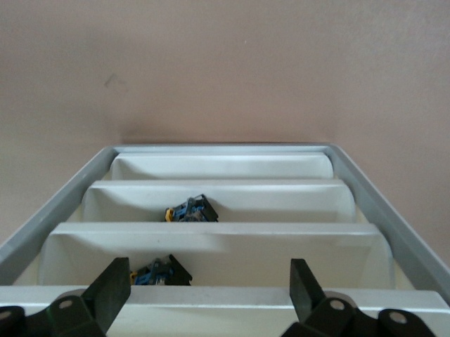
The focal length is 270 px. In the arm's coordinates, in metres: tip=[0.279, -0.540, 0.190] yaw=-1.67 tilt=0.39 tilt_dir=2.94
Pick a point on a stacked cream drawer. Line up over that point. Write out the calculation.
Stacked cream drawer: at (217, 295)
Where the gripper would land: (210, 274)
Error right in the picture ≈ 0.005 m
Error up in the picture ≈ -0.002 m
Picture right, in the arm's axes = (cos(yaw), sin(yaw)) = (cos(-1.67), sin(-1.67)) = (-0.099, -0.995)
Picture up, in the arm's axes = (-sin(yaw), cos(yaw)) = (0.995, -0.099)
Move = error right × picture right + error up × picture up = 0.005 × (-0.099, -0.995) + (-0.002) × (0.995, -0.099) = (-0.002, -0.005) m
Target = tip + move = (0.279, -0.540) + (-0.002, -0.005) = (0.277, -0.545) m
Distance to move = √((-0.002)² + (-0.005)²) = 0.005 m
Lined up already (within 0.02 m)? 0.005 < 0.02, so yes
